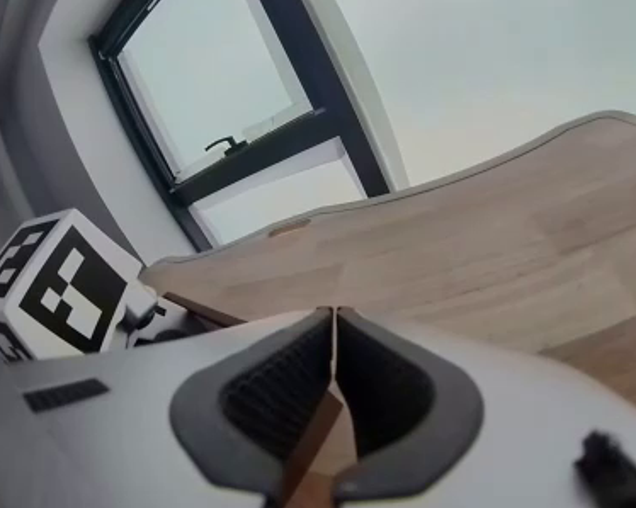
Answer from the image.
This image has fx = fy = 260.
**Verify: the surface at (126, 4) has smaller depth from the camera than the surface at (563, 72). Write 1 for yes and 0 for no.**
0

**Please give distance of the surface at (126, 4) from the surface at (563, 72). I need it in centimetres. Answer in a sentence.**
The real-world distance between the surface at (126, 4) and the surface at (563, 72) is approximately 167.0cm.

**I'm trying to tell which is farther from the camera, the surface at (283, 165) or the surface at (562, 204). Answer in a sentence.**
Comparing the surface at (562, 204) and the surface at (283, 165), the more distant object is the surface at (283, 165).

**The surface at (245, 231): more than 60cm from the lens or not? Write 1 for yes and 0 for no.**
1

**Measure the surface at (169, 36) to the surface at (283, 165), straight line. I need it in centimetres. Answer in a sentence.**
The 3D distance between the surface at (169, 36) and the surface at (283, 165) comes to 72.4cm.

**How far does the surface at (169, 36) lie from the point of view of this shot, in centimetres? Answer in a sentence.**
Measured from the camera, the surface at (169, 36) is 70.3cm away.

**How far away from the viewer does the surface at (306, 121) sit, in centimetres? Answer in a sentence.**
The depth at the surface at (306, 121) is 72.6cm.

